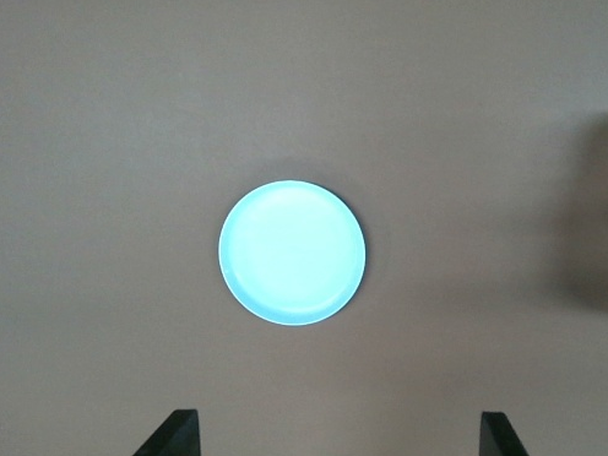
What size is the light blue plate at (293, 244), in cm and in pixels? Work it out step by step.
Actual size ~ 18.6 cm
Edges: (240, 201), (344, 305)
Size in the image = sqrt((344 - 240)**2 + (305 - 201)**2) = 147 px
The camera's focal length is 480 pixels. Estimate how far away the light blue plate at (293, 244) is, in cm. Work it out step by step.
Depth = focal length * actual size / size in the image = 480 * 18.6 / 147 = 60.7 cm
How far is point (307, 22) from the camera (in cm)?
56.8
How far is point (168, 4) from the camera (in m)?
0.567
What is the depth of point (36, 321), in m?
0.644
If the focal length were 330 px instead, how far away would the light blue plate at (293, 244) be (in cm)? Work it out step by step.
Depth = focal length * actual size / size in the image = 330 * 18.6 / 147 = 41.8 cm
